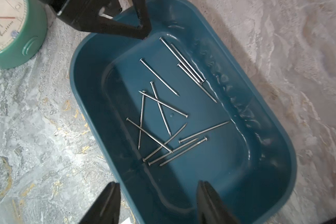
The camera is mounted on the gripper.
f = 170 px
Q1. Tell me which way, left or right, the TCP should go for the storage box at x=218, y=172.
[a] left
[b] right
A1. [b]

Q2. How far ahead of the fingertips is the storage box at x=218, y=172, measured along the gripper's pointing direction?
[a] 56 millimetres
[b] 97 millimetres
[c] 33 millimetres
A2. [b]

